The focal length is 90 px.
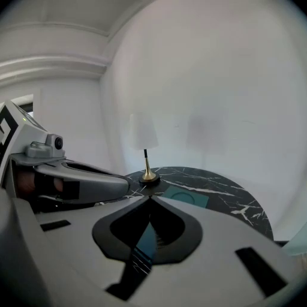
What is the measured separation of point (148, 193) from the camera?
1.392 ft

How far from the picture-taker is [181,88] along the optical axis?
505 mm

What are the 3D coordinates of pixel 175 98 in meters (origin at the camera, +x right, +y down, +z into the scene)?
(0.153, -0.373, 0.551)

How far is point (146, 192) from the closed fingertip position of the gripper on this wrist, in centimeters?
35.3

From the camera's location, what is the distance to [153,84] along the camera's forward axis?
24.24 inches

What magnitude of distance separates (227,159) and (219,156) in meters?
0.050

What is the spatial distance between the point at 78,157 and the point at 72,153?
107 mm

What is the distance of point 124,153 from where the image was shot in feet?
3.746

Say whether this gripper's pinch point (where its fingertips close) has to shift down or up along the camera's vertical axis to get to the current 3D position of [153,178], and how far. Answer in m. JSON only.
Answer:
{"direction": "down", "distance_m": 0.094}

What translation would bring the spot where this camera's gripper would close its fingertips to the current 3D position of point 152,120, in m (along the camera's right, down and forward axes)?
(0.001, -0.216, 0.331)

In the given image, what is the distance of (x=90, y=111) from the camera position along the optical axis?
118.9cm

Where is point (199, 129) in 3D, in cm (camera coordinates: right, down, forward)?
(28.5, -15.0, 51.8)

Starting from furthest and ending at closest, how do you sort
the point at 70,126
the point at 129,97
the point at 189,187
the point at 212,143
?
the point at 70,126, the point at 129,97, the point at 212,143, the point at 189,187

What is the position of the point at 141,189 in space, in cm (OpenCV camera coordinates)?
(-6.1, 19.1, 45.7)

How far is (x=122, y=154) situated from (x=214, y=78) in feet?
3.943

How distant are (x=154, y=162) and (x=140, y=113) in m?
0.513

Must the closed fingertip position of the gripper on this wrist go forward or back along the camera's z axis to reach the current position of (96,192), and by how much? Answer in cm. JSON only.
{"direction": "back", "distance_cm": 2.6}

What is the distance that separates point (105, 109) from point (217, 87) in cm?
141.6

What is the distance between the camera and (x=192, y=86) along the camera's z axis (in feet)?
1.511

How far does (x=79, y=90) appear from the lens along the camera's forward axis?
3.260 ft

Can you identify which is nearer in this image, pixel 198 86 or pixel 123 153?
pixel 198 86

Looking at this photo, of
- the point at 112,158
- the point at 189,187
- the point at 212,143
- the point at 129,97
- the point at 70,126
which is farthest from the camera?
the point at 112,158

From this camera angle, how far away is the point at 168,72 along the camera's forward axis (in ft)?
1.687

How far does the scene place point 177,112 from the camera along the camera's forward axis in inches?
22.69

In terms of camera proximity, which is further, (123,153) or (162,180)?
(123,153)

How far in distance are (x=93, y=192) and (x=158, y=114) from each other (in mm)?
693
